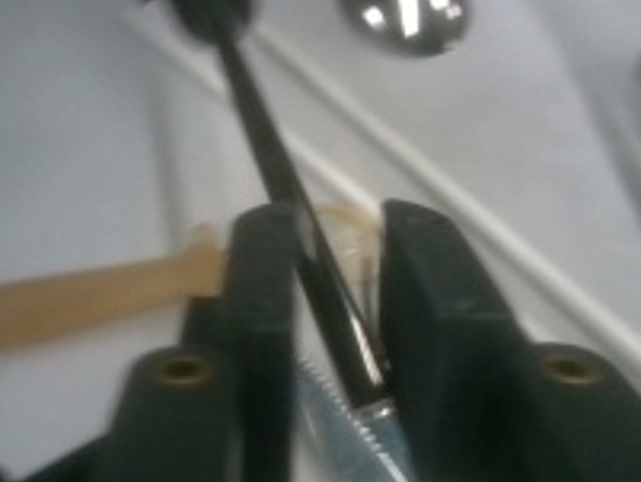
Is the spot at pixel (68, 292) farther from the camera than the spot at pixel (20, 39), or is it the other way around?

spot at pixel (20, 39)

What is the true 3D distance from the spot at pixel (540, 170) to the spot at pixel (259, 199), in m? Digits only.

0.090

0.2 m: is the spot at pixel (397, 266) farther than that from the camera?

no

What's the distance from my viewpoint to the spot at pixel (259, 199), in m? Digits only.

0.221

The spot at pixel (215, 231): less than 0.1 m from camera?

no

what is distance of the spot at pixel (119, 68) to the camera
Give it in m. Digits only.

0.243

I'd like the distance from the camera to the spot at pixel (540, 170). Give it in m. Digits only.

0.225

